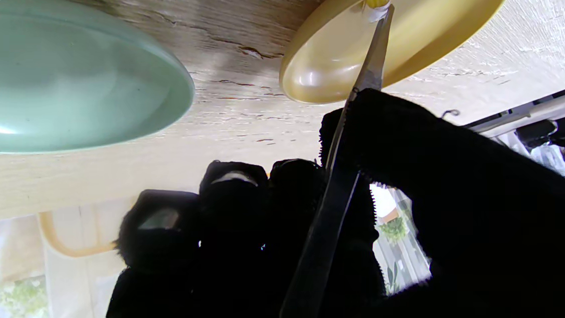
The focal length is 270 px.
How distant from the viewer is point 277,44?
5.08 inches

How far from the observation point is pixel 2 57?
88 millimetres

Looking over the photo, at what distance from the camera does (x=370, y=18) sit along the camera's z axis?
0.121m

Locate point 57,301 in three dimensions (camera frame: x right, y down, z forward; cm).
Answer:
(-29.5, 18.7, 36.2)

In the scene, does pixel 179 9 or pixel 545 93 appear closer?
pixel 179 9

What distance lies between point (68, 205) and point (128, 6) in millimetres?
371

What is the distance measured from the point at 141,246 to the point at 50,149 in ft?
0.291

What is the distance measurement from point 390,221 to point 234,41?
2.340 ft

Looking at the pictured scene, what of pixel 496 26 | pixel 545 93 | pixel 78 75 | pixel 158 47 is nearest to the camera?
pixel 158 47

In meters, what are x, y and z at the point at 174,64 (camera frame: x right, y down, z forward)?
(-0.035, -0.031, 0.089)

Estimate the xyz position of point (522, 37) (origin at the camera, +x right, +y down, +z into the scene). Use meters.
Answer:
(0.186, -0.094, 0.204)

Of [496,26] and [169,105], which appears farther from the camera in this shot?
[496,26]

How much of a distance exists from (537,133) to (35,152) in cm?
242.9

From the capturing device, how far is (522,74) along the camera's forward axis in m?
0.320

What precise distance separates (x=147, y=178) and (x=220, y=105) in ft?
0.644

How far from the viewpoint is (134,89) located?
0.396 ft

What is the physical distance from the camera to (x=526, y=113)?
115.0cm

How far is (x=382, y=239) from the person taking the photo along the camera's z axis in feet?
2.250

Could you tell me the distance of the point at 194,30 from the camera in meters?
0.105

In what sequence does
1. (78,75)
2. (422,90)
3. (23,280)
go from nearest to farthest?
1. (78,75)
2. (422,90)
3. (23,280)

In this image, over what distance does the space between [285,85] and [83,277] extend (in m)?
0.431

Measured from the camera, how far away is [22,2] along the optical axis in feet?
0.193

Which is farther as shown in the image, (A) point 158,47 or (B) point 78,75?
(B) point 78,75
